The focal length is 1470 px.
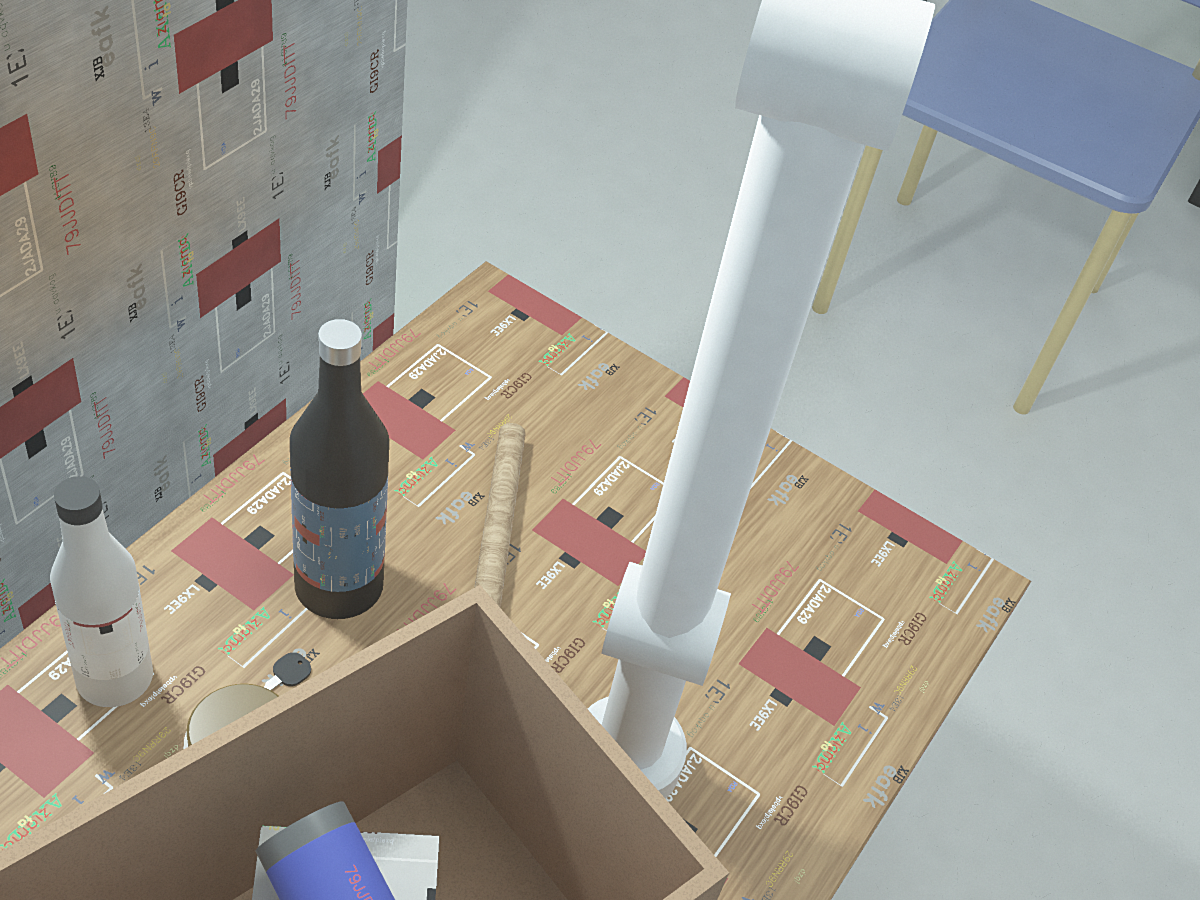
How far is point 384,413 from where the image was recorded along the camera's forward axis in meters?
1.407

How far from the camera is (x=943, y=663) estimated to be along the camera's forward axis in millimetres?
1302

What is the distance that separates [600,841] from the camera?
1013mm

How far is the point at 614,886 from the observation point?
1.026 metres

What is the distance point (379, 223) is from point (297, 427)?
0.538 meters

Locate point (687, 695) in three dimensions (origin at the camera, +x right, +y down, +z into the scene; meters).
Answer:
(0.074, 0.207, 1.244)

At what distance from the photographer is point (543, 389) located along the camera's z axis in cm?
145.6

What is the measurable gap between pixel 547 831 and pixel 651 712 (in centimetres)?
11.6

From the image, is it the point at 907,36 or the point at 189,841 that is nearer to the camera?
the point at 907,36

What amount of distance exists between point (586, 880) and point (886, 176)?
2044mm

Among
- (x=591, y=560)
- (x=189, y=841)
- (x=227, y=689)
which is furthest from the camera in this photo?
(x=591, y=560)

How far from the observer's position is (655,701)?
3.528 ft

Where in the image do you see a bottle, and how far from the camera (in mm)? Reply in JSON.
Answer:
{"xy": [339, 485], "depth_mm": 1115}

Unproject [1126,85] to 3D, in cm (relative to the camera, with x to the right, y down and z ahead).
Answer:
(82.5, -57.1, 231.0)

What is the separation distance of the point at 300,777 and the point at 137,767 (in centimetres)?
19.4

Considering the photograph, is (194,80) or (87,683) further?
(194,80)

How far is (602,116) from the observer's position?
2844 millimetres

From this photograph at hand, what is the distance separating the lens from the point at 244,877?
41.76 inches
